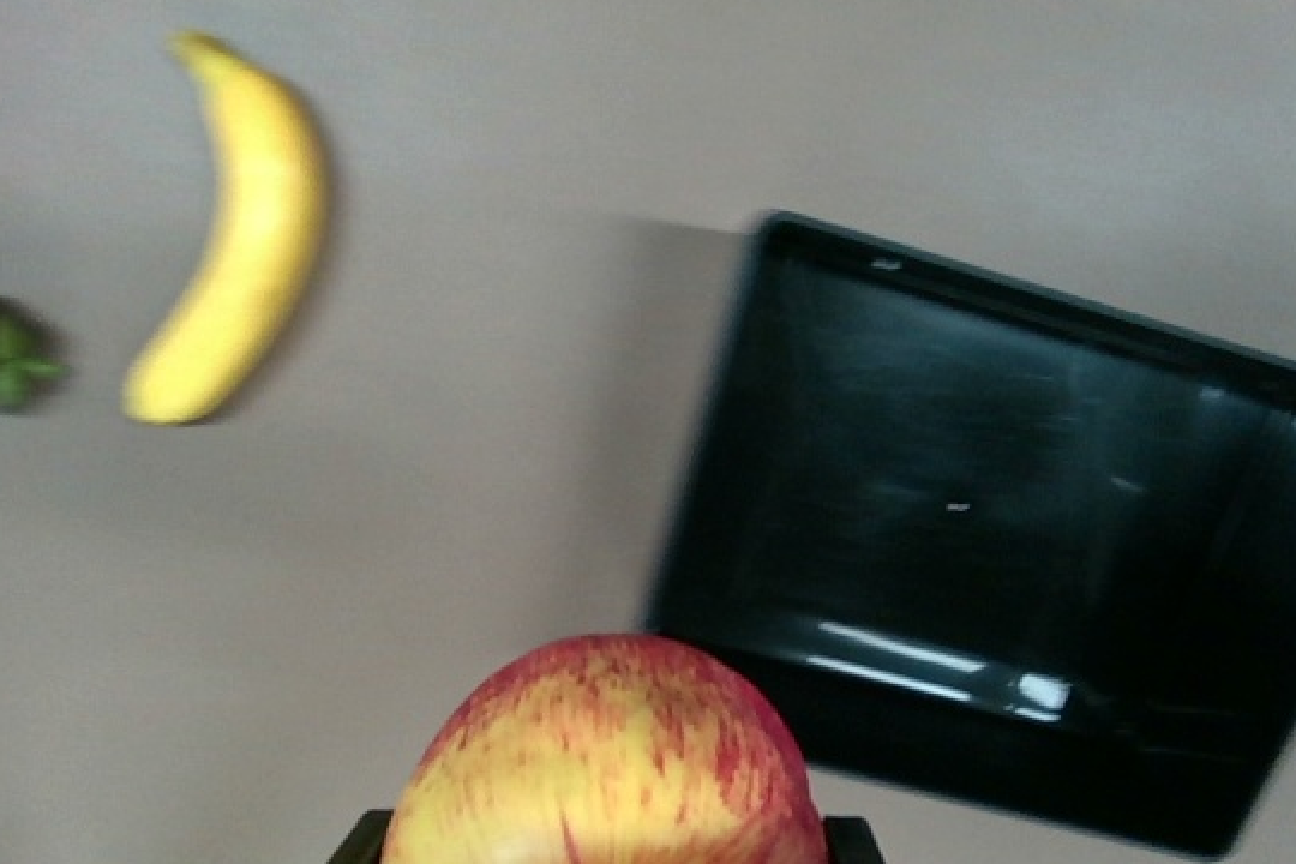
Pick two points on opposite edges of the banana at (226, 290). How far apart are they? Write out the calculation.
Actual size ≈ 16.7 cm
Opposite edges: (210, 411), (257, 69)
Size in the image = √((257 − 210)² + (411 − 69)²) = 345 px
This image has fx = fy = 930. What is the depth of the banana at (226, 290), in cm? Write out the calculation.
Depth = focal length × actual size / size in the image = 930 × 16.7 / 345 = 45.0 cm
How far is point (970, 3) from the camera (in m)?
0.437
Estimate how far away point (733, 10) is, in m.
0.439
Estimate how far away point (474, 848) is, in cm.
12.6
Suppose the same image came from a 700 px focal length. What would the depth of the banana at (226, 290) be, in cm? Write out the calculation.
Depth = focal length × actual size / size in the image = 700 × 16.7 / 345 = 33.9 cm
